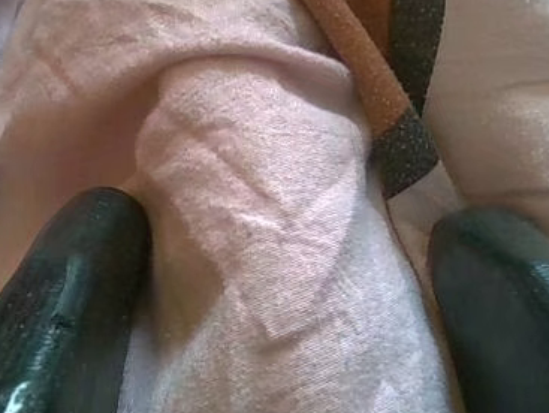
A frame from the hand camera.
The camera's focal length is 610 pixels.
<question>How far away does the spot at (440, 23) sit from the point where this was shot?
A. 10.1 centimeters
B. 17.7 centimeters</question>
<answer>A</answer>
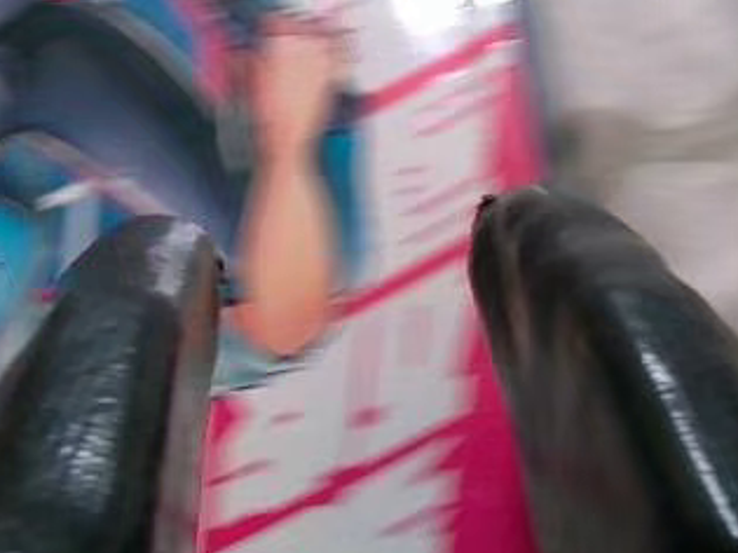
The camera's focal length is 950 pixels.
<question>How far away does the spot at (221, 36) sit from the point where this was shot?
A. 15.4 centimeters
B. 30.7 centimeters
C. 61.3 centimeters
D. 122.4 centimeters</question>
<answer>A</answer>
